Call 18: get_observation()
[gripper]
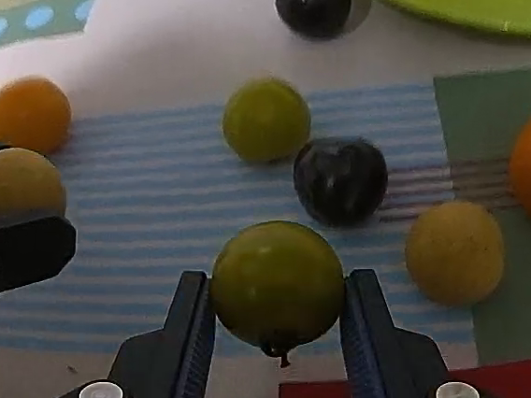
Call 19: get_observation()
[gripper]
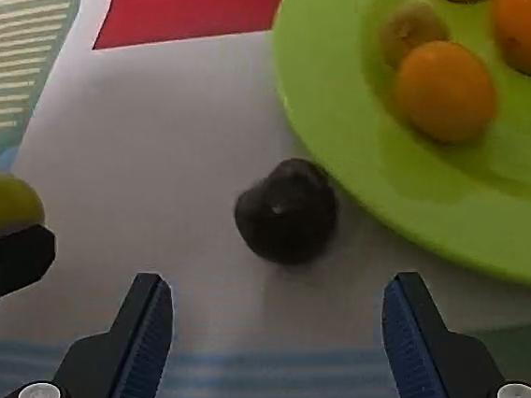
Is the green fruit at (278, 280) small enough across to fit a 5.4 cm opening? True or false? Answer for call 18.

True

